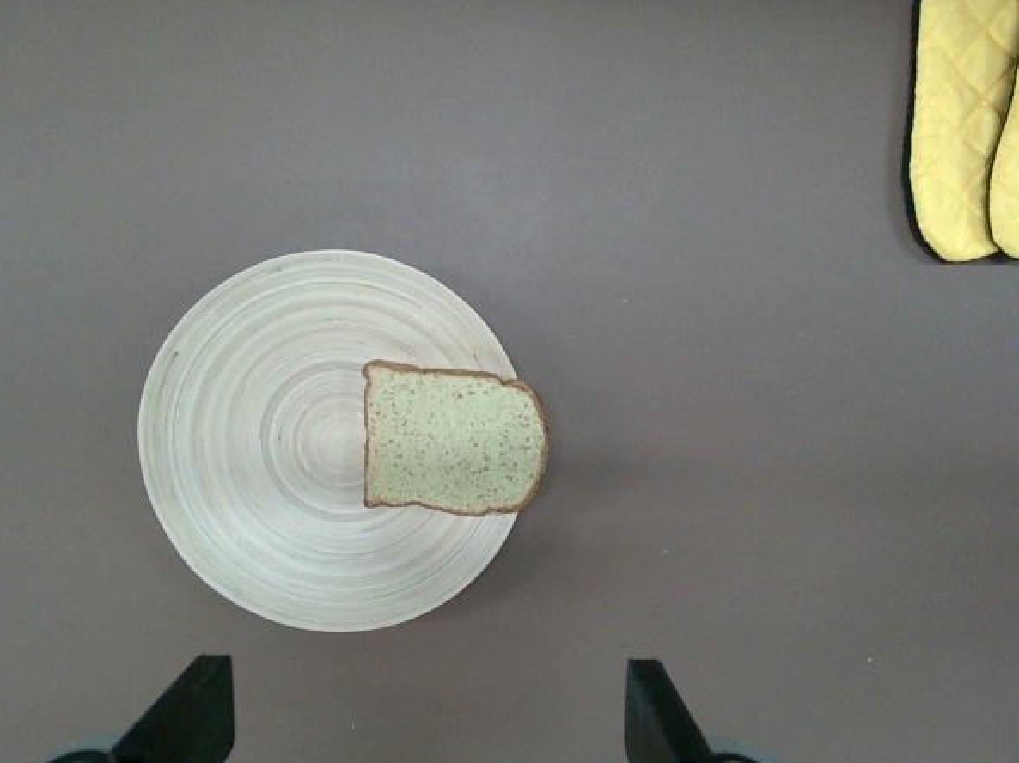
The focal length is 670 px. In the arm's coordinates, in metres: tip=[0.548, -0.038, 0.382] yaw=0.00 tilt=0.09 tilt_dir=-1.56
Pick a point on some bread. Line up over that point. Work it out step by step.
Bread: at (456, 437)
Where the gripper would land: (460, 422)
Error right in the picture ≈ -0.004 m
Error up in the picture ≈ -0.011 m
Picture right, in the arm's axes = (cos(yaw), sin(yaw)) = (cos(0.00), sin(0.00)) = (1.000, 0.000)
Picture up, in the arm's axes = (-sin(yaw), cos(yaw)) = (0.000, 1.000)
Move = error right * picture right + error up * picture up = -0.004 * (1.000, 0.000) + (-0.011) * (0.000, 1.000) = (-0.004, -0.011) m
Target = tip + move = (0.548, -0.038) + (-0.004, -0.011) = (0.544, -0.049) m
Distance to move = sqrt((-0.004)^2 + (-0.011)^2) = 0.012 m
Lined up before moving (within 0.02 m)? 0.012 < 0.02, so yes
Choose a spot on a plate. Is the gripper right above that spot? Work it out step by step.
Plate: at (250, 425)
Where the gripper would land: (460, 422)
Error right in the picture ≈ -0.170 m
Error up in the picture ≈ -0.005 m
Picture right, in the arm's axes = (cos(yaw), sin(yaw)) = (cos(0.00), sin(0.00)) = (1.000, 0.000)
Picture up, in the arm's axes = (-sin(yaw), cos(yaw)) = (0.000, 1.000)
Move = error right * picture right + error up * picture up = -0.170 * (1.000, 0.000) + (-0.005) * (0.000, 1.000) = (-0.170, -0.005) m
Target = tip + move = (0.548, -0.038) + (-0.170, -0.005) = (0.378, -0.043) m
Distance to move = sqrt((-0.170)^2 + (-0.005)^2) = 0.170 m
Lined up (within 0.02 m)? 0.170 >= 0.02, so no
